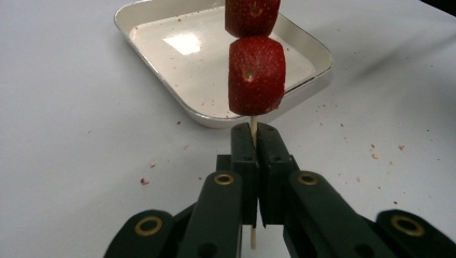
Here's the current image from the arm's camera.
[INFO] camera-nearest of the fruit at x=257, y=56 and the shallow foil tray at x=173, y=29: The fruit.
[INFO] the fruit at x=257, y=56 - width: 20 mm.
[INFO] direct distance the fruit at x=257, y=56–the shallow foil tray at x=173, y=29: 165 mm.
